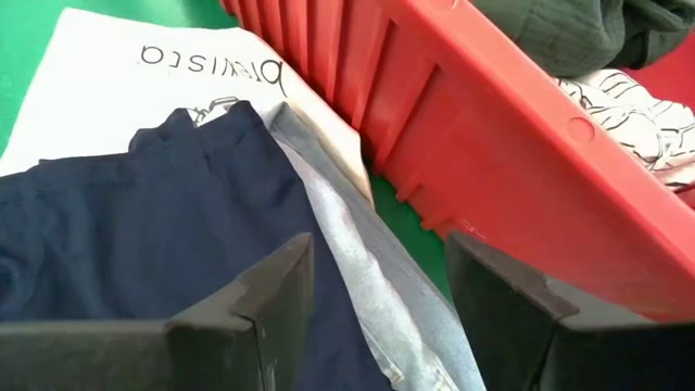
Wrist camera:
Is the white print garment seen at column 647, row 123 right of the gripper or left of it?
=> right
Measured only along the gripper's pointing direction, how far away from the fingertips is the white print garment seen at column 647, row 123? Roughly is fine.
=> 156 millimeters
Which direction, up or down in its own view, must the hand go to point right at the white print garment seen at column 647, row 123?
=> up
